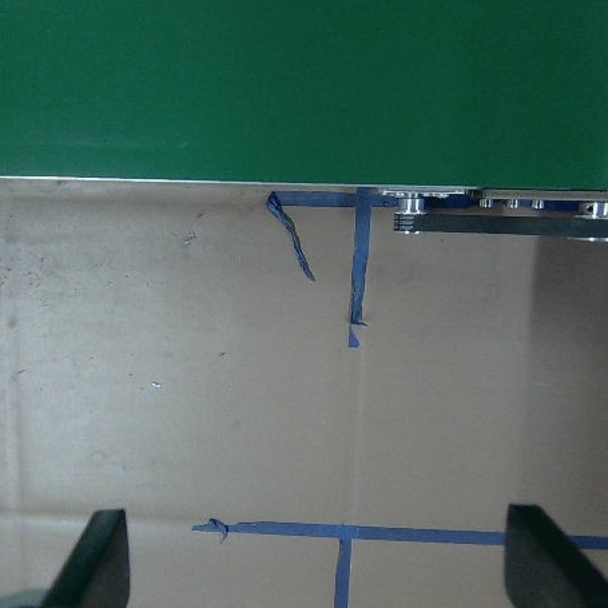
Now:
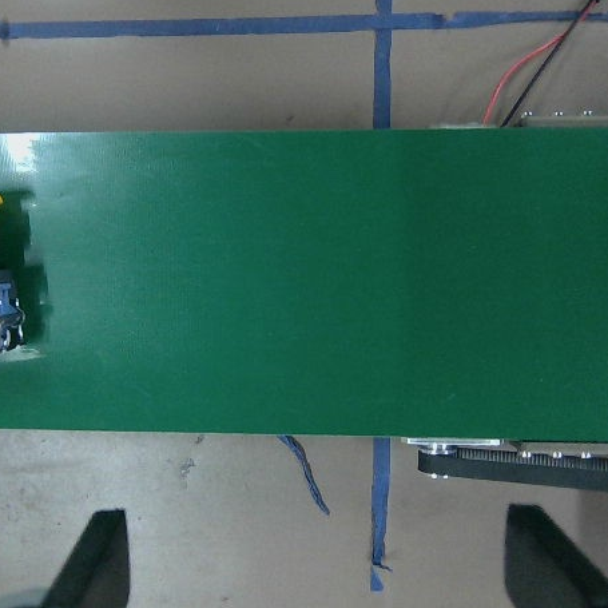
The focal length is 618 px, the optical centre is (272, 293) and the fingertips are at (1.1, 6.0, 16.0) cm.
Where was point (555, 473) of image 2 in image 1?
[512, 223]
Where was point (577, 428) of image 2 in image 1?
[535, 172]
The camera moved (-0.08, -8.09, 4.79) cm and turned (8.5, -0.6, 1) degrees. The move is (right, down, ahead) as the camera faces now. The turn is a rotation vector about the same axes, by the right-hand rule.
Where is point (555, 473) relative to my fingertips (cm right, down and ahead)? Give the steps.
Same point in image 1: (512, 223)
Lens distortion: small
Without the rotation = (512, 223) rotated by (-8.5, 0.6, -1) degrees = (518, 311)
Shift in y = 311 − 473 = -162 px
Pixels from centre = 311 − 293 = 18 px
Depth = (focal length × move down − pixels from centre × move ahead) ÷ shift = (618 × (-8.09) − 18 × 4.79) ÷ (-162) = (-4999.62 − 86.22) ÷ (-162) = -5085.84 ÷ (-162) = 31.4 cm
Right of the camera = (x − centre x) × depth ÷ focal length = (555 − 272) × 31.4 ÷ 618 = 14.4 cm
Down from the camera = (y − centre y) × depth ÷ focal length = (473 − 293) × 31.4 ÷ 618 = 9.1 cm
From the fingertips = (right, down, depth) − fingertips = (14.4, 9.1, 31.4) − (1.1, 6.0, 16.0) = (13.3, 3.1, 15.4) cm
Would the fingertips close on that exact spot? no
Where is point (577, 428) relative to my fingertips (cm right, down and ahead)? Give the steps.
Same point in image 1: (535, 172)
Lens distortion: small
Without the rotation = (535, 172) rotated by (-8.5, 0.6, -1) degrees = (536, 260)
Shift in y = 260 − 428 = -168 px
Pixels from centre = 260 − 293 = -33 px
Depth = (focal length × move down − pixels from centre × move ahead) ÷ shift = (618 × (-8.09) − (-33) × 4.79) ÷ (-168) = (-4999.62 − (-158.07)) ÷ (-168) = -4841.55 ÷ (-168) = 28.8 cm
Right of the camera = (x − centre x) × depth ÷ focal length = (577 − 272) × 28.8 ÷ 618 = 14.2 cm
Down from the camera = (y − centre y) × depth ÷ focal length = (428 − 293) × 28.8 ÷ 618 = 6.3 cm
From the fingertips = (right, down, depth) − fingertips = (14.2, 6.3, 28.8) − (1.1, 6.0, 16.0) = (13.1, 0.3, 12.8) cm
Would the fingertips close on that exact spot? no
